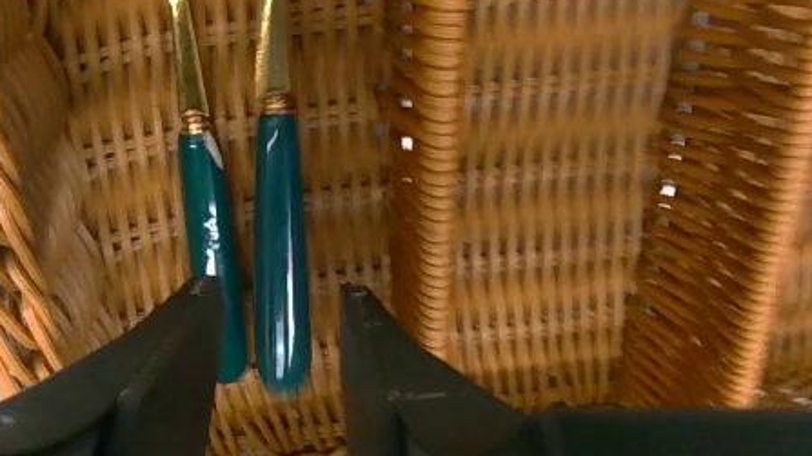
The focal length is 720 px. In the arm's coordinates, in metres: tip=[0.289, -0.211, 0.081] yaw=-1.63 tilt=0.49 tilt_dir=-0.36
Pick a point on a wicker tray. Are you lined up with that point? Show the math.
Wicker tray: at (576, 40)
Where the gripper would land: (251, 195)
Error right in the image ≈ 0.092 m
Error up in the image ≈ 0.041 m
Image right, in the arm's axes = (cos(yaw), sin(yaw)) = (cos(-1.63), sin(-1.63)) = (-0.059, -0.998)
Image up, in the arm's axes = (-sin(yaw), cos(yaw)) = (0.998, -0.059)
Move = error right × image right + error up × image up = 0.092 × (-0.059, -0.998) + 0.041 × (0.998, -0.059) = (0.035, -0.094) m
New position = tip + move = (0.289, -0.211) + (0.035, -0.094) = (0.324, -0.305) m
Length of the move = √(0.035² + (-0.094)²) = 0.100 m
Lined up (within 0.02 m)? 0.100 ≥ 0.02, so no
